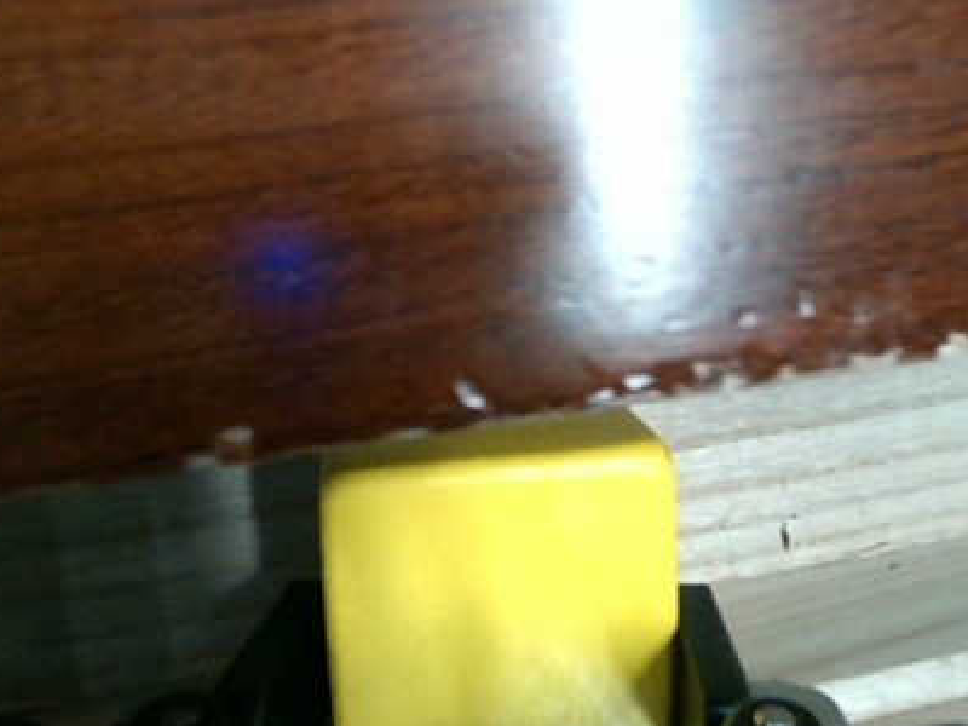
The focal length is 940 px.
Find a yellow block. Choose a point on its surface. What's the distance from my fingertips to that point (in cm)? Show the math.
Where the fingertips would meet: at (508, 635), depth ≈ 16.4 cm
Yellow block: at (499, 594), depth ≈ 12.9 cm
Forward = object depth - fingertip depth = 12.9 - 16.4 = -3.5 cm
Right of the fingertips ≈ 0.1 cm
Down from the fingertips ≈ -1.8 cm
Total distance = √(forward² + right² + down²) = √((-3.5)² + 0.1² + (-1.8)²) = 3.9 cm
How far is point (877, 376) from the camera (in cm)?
19.9
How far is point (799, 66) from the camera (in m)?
0.092
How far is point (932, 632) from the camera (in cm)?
16.8
